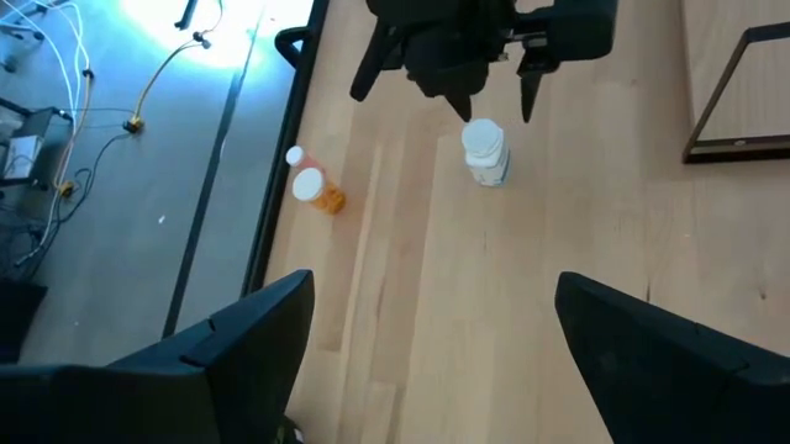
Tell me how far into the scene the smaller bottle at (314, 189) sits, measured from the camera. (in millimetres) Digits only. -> 510
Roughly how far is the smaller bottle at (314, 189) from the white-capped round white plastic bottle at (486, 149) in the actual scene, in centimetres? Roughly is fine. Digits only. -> 22
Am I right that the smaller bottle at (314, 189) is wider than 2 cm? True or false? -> True
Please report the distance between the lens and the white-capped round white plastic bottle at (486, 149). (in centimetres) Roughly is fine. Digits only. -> 42
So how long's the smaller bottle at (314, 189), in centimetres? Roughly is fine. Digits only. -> 8
